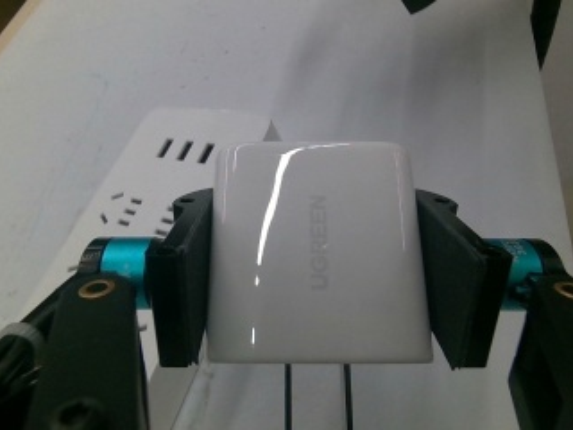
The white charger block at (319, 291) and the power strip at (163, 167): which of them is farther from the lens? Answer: the power strip
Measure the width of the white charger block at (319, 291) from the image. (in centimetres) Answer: about 4.1 cm
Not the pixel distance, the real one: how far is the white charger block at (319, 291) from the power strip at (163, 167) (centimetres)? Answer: about 15.4 cm
